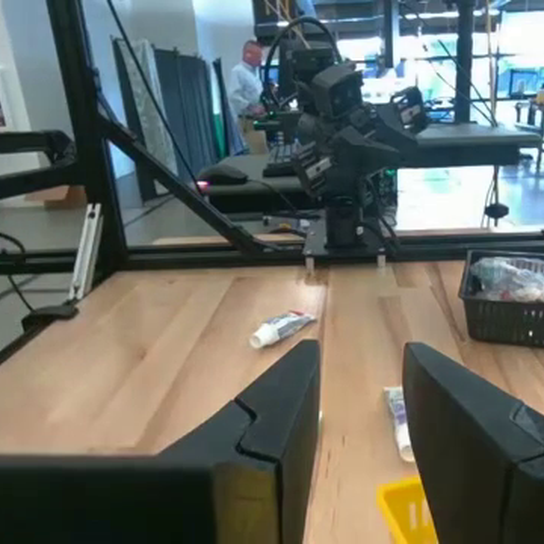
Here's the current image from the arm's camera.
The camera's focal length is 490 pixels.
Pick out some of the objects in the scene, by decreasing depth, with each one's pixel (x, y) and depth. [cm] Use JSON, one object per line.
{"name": "computer monitor", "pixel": [522, 82], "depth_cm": 411.2}
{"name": "white tube", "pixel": [277, 328], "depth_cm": 52.6}

